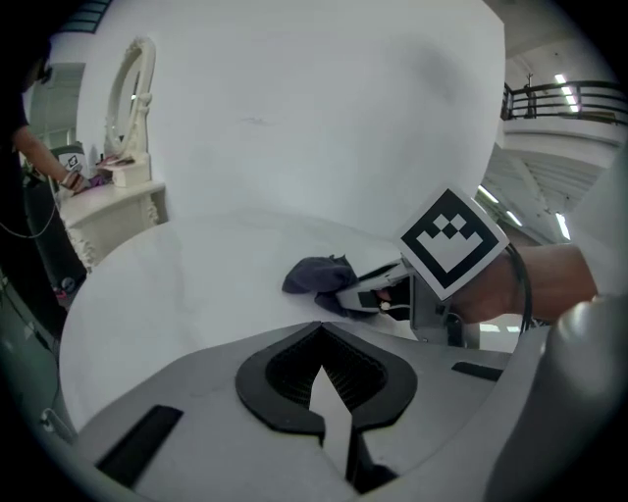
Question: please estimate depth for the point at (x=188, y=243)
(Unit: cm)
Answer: Roughly 25.9cm from the viewpoint.

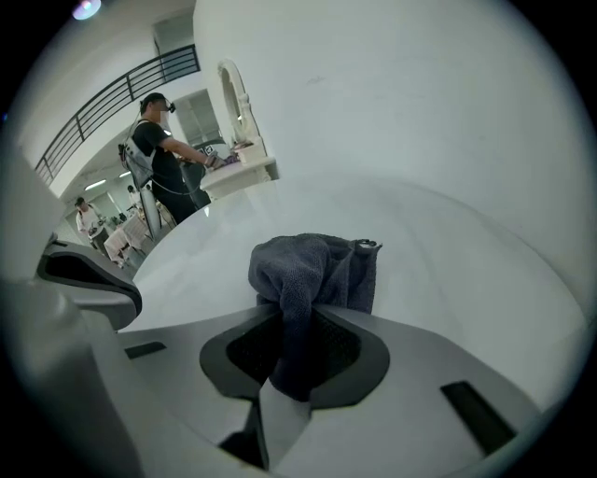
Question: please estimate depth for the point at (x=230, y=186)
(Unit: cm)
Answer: Roughly 78.3cm from the viewpoint.

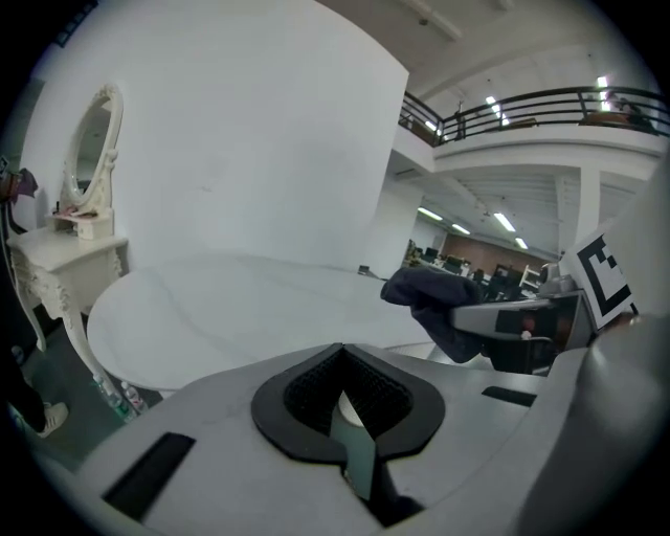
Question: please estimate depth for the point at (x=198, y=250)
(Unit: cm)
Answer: Roughly 57.5cm from the viewpoint.

